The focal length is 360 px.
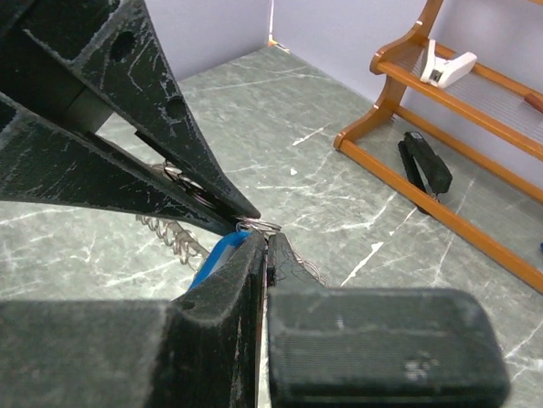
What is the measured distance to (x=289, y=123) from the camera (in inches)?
26.25

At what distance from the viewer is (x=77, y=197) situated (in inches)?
3.91

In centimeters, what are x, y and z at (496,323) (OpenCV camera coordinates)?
(28.7, 15.2, 44.7)

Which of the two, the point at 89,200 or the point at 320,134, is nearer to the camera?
the point at 89,200

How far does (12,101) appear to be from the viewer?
0.068 m

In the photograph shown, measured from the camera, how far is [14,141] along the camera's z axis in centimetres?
7.1

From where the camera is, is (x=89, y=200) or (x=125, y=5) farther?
(x=89, y=200)

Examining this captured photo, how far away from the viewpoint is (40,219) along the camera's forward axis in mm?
493

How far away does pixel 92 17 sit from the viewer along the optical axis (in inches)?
2.76

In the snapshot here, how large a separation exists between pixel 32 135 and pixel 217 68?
2.447ft

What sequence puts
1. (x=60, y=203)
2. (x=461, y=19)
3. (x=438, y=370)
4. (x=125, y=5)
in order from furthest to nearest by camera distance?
1. (x=461, y=19)
2. (x=60, y=203)
3. (x=125, y=5)
4. (x=438, y=370)

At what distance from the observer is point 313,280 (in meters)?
0.094

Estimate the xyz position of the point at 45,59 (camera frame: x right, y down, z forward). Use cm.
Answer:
(-5.2, -3.3, 8.2)

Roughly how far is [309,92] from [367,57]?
135mm

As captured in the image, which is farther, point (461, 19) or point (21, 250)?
point (461, 19)

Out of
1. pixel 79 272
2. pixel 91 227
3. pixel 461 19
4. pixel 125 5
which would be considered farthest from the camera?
pixel 461 19

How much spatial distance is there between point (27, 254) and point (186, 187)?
423 mm

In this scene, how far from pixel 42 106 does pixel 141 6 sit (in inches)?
1.74

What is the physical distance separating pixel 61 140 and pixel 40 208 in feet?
1.646

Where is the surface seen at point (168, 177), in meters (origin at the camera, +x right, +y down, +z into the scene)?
(-0.039, -0.010, 0.137)

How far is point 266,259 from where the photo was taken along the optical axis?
118 millimetres

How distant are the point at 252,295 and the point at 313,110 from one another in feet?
2.126

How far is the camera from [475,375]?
1.17 inches
